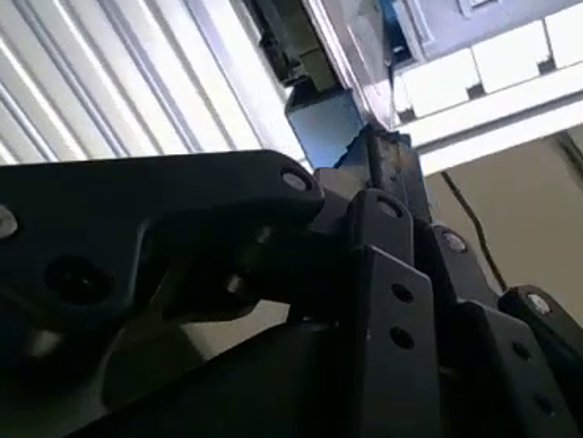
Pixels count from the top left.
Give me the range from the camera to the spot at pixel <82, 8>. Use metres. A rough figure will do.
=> around 0.33 metres
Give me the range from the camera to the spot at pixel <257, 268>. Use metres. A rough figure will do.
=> around 0.11 metres
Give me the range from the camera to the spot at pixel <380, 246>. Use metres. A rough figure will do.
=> around 0.11 metres
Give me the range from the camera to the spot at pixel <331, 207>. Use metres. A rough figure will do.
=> around 0.12 metres
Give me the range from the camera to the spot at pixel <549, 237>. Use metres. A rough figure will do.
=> around 1.35 metres
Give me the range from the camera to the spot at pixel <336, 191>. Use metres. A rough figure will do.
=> around 0.13 metres
